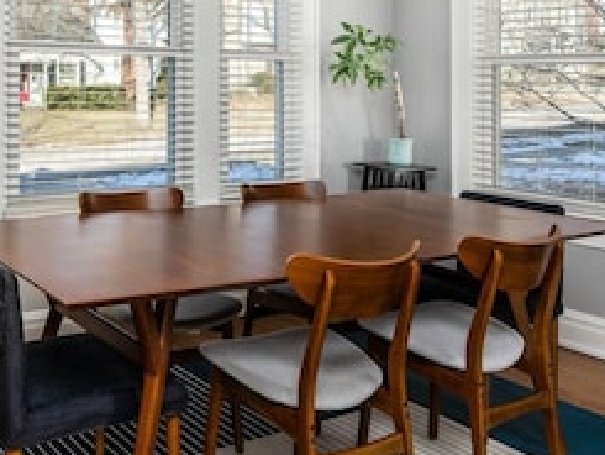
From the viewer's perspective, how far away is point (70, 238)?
235cm

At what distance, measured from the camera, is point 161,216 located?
2.82m

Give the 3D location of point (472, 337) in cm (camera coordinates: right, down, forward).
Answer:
(45, 29, 237)

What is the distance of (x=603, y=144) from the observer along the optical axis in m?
4.18

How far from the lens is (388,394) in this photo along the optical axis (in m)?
2.26

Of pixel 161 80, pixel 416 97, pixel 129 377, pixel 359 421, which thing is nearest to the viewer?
pixel 129 377

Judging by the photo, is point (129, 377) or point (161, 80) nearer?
point (129, 377)

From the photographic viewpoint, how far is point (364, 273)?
1.98 m

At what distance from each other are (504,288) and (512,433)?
103 cm

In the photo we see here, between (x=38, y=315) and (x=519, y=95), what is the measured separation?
108 inches

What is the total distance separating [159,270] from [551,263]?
1.19 m

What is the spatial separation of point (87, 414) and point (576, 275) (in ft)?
9.60

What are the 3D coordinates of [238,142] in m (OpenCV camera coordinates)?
(-0.36, -0.47, 4.40)

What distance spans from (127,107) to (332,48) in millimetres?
1331

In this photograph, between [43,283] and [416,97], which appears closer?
[43,283]

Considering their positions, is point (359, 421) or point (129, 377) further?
point (359, 421)

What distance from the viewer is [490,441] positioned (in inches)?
123

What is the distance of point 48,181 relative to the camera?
3727 millimetres

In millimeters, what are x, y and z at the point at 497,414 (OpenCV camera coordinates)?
(535, 520, 2498)

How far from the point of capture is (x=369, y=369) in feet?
7.54

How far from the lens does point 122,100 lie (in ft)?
12.9

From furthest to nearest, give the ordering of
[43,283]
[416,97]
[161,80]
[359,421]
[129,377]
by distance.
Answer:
[416,97]
[161,80]
[359,421]
[129,377]
[43,283]

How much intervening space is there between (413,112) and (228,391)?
2939mm
